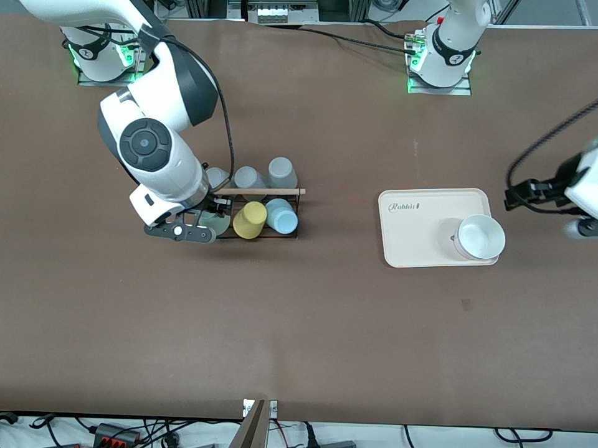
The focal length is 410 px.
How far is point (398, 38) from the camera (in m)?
1.31
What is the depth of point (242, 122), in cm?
122.4
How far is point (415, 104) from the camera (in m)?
1.24
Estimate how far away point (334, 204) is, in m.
1.14
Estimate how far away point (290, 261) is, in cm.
108.6
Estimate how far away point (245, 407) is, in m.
0.97
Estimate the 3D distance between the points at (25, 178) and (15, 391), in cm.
57.4
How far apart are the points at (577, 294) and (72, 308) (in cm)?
130.8
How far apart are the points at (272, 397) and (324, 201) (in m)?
0.53
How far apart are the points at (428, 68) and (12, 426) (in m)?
1.47
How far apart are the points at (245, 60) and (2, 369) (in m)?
1.09
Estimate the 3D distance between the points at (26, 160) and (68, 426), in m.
0.74
